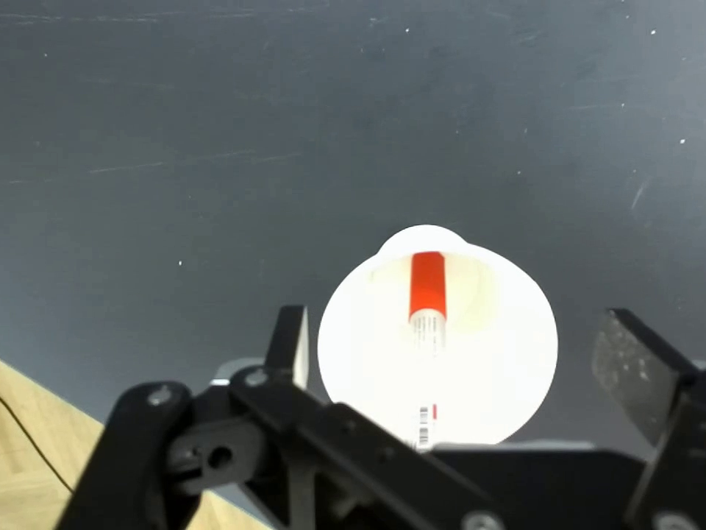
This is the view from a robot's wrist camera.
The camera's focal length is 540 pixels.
Is the black table at (101,249) in front of point (108,444), as seen from the camera? (Y/N) -> N
Which of point (436,373) and point (220,128) is the camera farther from? -> The farther one is point (220,128).
Is point (154,90) at less than 10 centimetres from the camera? (Y/N) -> N
What's the camera's distance to point (218,158) in cm? -> 30.4 centimetres from the camera.
which is deeper point (23,280) or point (371,436) -> My answer is point (23,280).
